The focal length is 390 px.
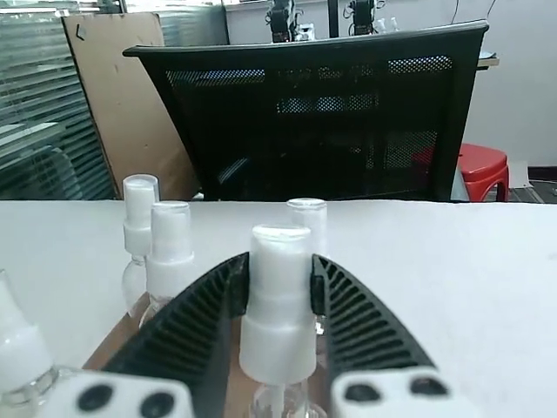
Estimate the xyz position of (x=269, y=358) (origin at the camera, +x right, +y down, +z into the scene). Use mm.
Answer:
(-6, 50, 133)

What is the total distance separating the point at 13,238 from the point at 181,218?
0.360 m

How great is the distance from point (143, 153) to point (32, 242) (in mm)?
872

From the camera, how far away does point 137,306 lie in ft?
0.768

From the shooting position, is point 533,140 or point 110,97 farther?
point 533,140

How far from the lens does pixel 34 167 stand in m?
1.062

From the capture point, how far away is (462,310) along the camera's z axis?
316mm

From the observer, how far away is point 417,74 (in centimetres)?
48.9

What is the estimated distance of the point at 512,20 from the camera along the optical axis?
69.82 inches

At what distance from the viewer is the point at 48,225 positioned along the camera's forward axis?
482 millimetres

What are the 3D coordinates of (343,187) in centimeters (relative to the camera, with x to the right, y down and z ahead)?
(9.4, -3.6, 64.2)

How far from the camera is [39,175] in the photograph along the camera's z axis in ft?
3.529

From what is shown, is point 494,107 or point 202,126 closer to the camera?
point 202,126

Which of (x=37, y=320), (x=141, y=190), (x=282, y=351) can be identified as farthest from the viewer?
(x=37, y=320)

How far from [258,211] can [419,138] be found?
268 millimetres

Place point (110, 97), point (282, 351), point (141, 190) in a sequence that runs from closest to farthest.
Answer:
point (282, 351), point (141, 190), point (110, 97)

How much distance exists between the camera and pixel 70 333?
0.320 meters

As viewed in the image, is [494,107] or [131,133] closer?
[131,133]

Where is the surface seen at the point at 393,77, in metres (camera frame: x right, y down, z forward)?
(0.136, -0.166, 0.497)

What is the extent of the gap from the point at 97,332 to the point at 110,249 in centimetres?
12.9

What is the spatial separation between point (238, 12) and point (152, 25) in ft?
3.022

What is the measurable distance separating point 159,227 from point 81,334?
0.171 meters

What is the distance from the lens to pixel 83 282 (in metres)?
0.378
